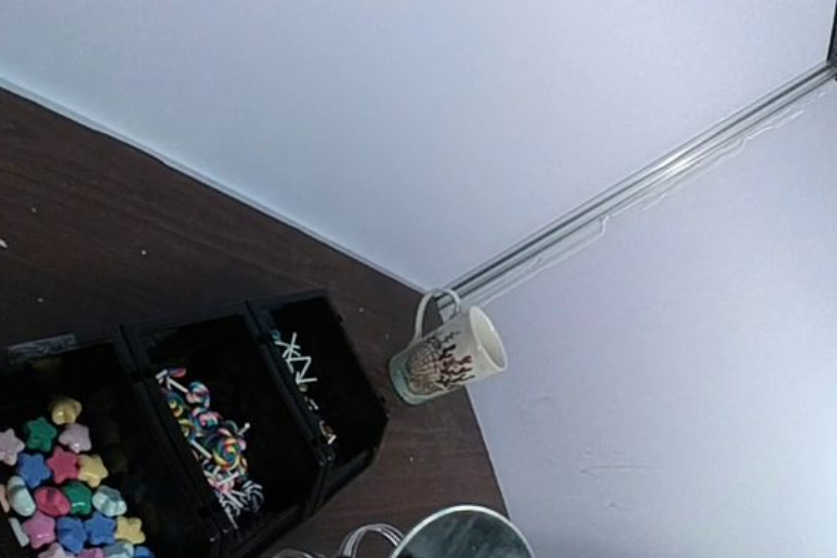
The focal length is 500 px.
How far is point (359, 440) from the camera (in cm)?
48.7
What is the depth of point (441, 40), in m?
0.483
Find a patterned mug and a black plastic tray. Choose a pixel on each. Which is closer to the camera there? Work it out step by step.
Patterned mug: at (462, 352), depth ≈ 61.1 cm
Black plastic tray: at (0, 389), depth ≈ 22.2 cm
Compare the depths: 22.2 < 61.1
Answer: black plastic tray
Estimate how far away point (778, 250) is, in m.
0.629
